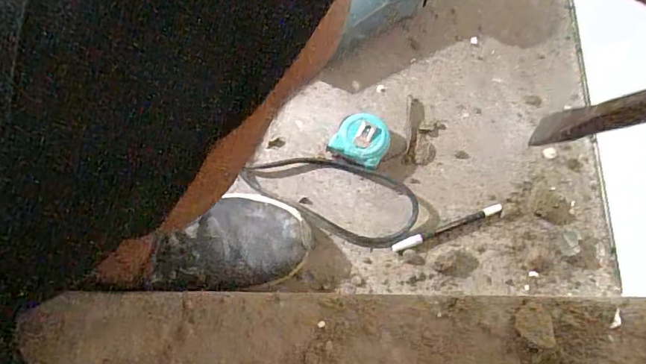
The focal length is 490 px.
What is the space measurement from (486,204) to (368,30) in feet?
0.924

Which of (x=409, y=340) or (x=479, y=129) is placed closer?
(x=409, y=340)

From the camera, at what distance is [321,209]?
0.613 meters

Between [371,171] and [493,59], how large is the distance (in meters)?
0.247

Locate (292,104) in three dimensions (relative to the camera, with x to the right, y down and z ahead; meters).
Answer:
(-0.042, -0.104, 0.655)

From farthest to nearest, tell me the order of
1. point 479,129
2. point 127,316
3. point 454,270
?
1. point 479,129
2. point 454,270
3. point 127,316

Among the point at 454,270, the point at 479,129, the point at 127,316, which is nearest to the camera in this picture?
the point at 127,316

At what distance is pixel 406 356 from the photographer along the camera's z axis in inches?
19.03

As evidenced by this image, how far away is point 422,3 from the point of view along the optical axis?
26.34 inches

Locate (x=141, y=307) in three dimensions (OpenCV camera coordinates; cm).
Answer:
(-18.2, 12.6, 48.9)

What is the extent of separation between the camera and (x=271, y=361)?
48.2 cm

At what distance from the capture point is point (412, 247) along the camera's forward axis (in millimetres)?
595

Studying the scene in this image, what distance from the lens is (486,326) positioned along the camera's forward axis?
494 millimetres

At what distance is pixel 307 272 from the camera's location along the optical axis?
0.594 meters

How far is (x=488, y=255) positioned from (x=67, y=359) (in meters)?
0.472

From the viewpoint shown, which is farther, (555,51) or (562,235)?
(555,51)

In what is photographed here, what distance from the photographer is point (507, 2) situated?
0.716m

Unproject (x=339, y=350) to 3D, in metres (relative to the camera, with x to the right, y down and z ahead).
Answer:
(0.016, 0.167, 0.483)

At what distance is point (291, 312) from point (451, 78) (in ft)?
1.283

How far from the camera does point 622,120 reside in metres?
0.246

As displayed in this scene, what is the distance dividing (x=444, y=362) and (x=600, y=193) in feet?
1.052

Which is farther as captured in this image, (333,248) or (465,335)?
(333,248)

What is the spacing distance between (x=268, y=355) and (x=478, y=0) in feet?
1.862
